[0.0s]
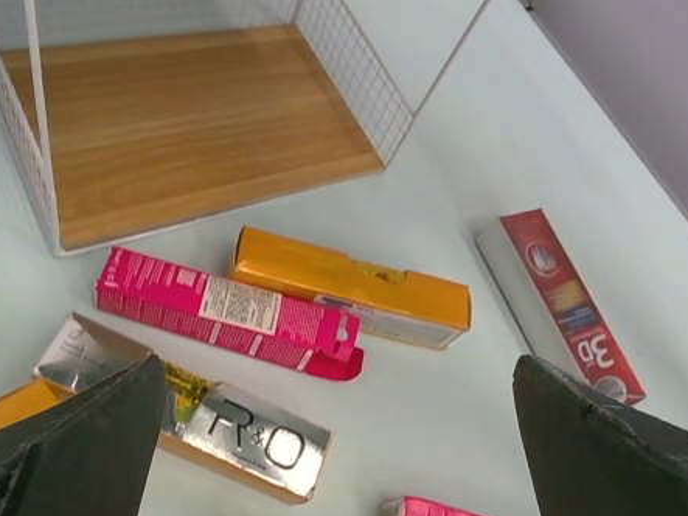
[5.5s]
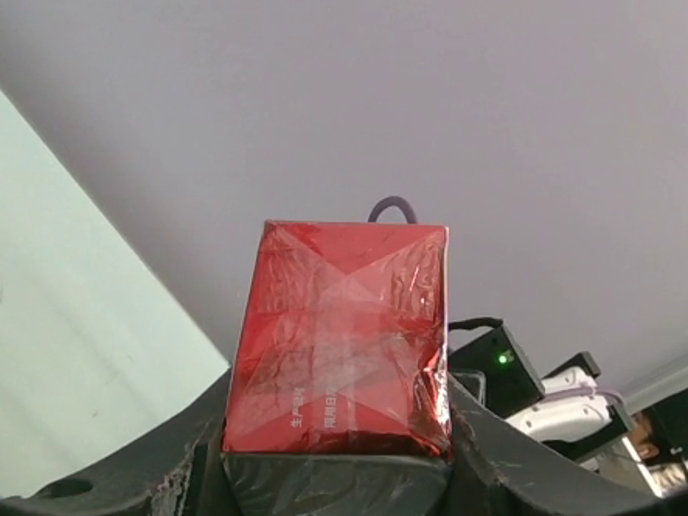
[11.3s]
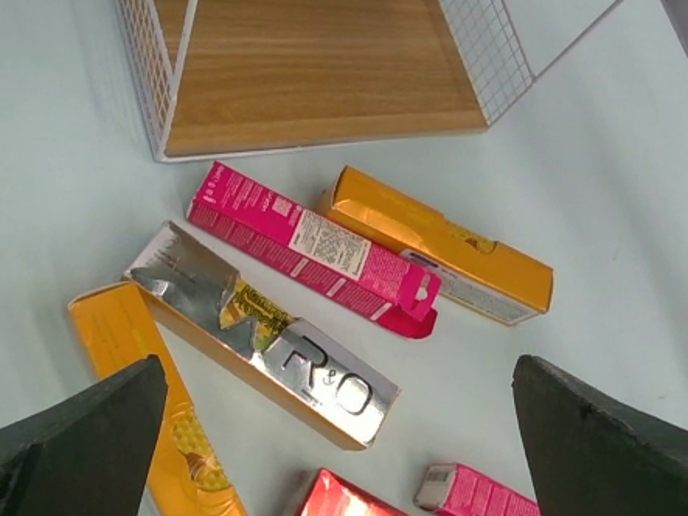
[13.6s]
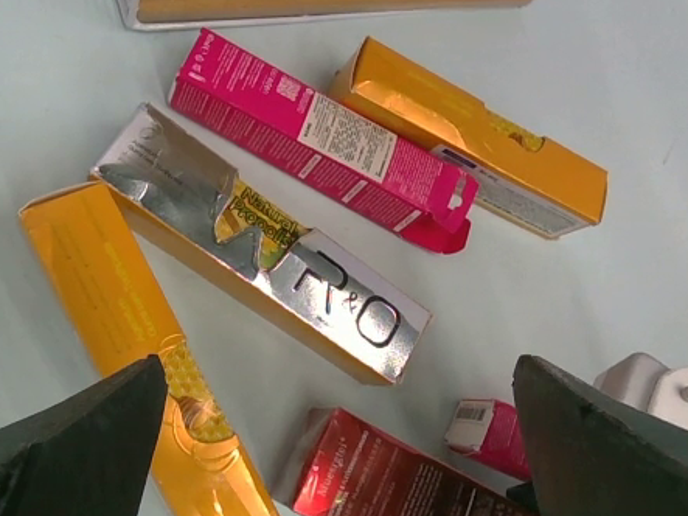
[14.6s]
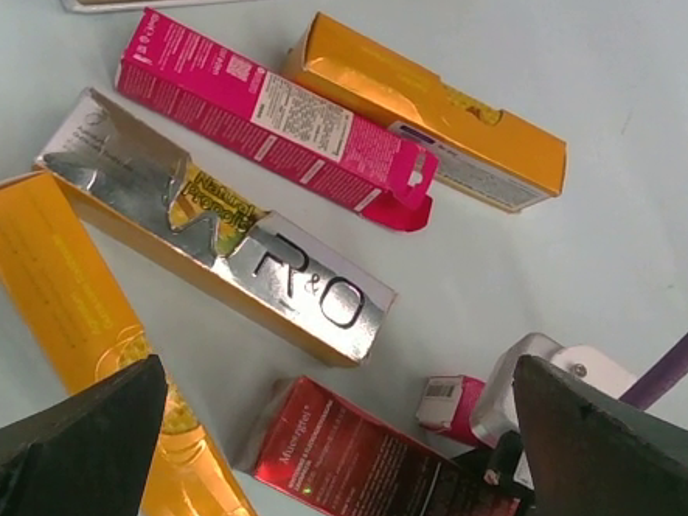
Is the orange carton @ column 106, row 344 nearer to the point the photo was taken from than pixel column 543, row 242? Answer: yes
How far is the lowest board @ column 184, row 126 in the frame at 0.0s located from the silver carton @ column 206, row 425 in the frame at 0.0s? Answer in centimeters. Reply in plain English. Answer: About 26.7 cm, straight-line.
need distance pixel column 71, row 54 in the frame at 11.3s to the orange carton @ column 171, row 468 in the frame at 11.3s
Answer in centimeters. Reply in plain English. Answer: Approximately 30.2 cm.
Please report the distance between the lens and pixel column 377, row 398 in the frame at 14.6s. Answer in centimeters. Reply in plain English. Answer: Its depth is about 36.1 cm.
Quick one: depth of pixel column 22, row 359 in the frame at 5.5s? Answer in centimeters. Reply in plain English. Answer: Maybe 53.2 cm.
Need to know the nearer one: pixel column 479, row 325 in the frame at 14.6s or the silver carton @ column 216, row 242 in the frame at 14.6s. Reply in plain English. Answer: The silver carton @ column 216, row 242 in the frame at 14.6s, it seems.
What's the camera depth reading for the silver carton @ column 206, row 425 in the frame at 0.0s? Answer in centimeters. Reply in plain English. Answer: Maybe 37.2 cm.
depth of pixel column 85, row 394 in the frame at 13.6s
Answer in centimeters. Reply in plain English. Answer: It's 11.8 cm away.
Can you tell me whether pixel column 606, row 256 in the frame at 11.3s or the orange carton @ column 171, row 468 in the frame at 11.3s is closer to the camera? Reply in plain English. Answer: The orange carton @ column 171, row 468 in the frame at 11.3s, I think.
